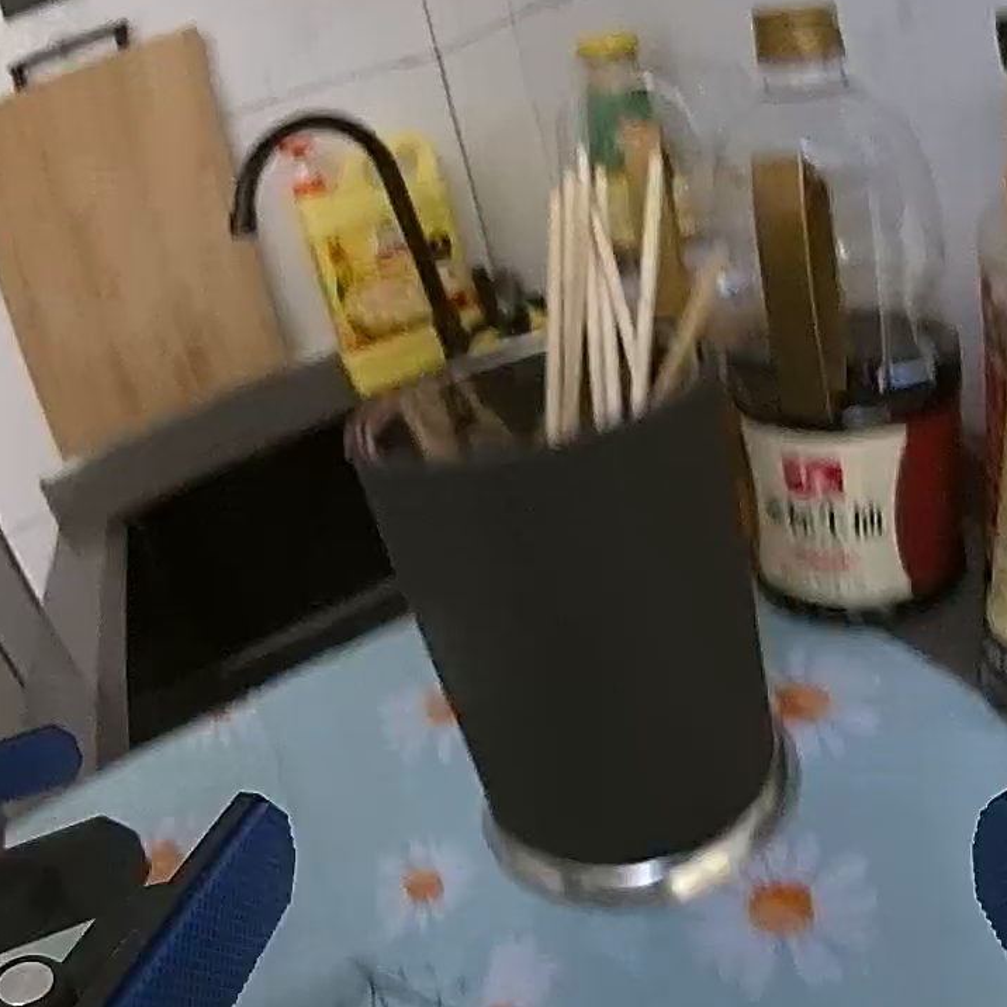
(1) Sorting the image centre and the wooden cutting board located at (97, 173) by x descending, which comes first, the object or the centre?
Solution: the centre
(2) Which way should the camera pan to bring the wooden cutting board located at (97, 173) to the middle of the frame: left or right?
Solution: left
